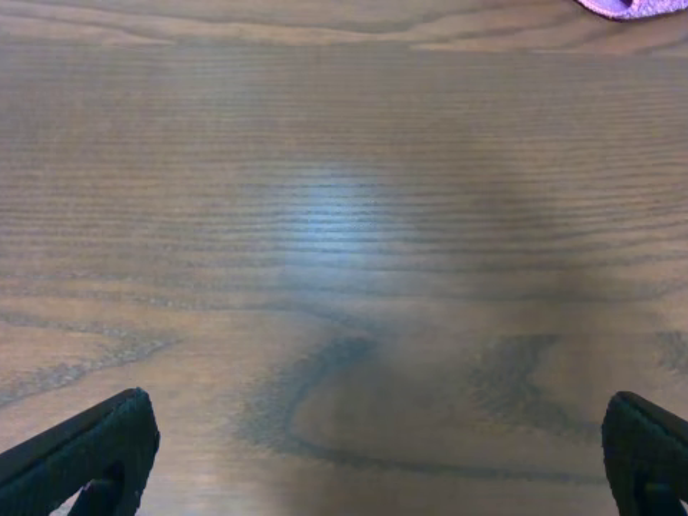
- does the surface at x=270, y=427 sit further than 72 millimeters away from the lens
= yes
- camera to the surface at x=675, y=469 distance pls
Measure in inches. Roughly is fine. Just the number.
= 3
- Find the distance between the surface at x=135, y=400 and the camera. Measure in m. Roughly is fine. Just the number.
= 0.09
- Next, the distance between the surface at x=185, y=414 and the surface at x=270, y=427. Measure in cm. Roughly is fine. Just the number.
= 3
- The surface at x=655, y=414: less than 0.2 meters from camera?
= yes
